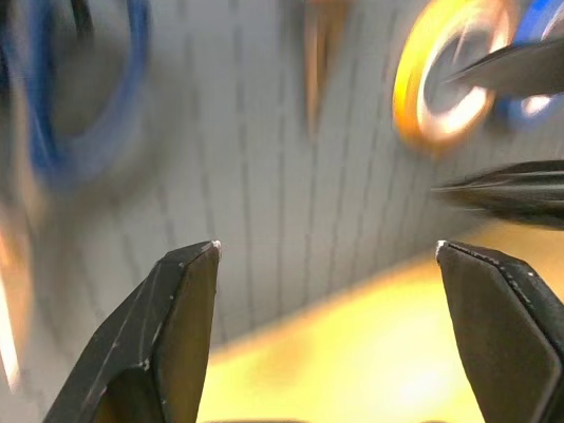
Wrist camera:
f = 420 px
[request] what is distance of pixel (279, 242) to the camera
Give it in inches. Round it.
[reply] 12
[request] Can you see whether pixel (196, 203) or pixel (73, 218) is farther from the camera?
[reply] pixel (196, 203)
[request] Is pixel (527, 213) less than 7 inches away from where the picture was taken? Reply YES or NO.
[reply] YES.
[request] I'd like the distance from the camera to pixel (257, 1). Give it in inches. Round it.
[reply] 8
[request] pixel (306, 139) vs pixel (149, 322), which is further away
[reply] pixel (306, 139)
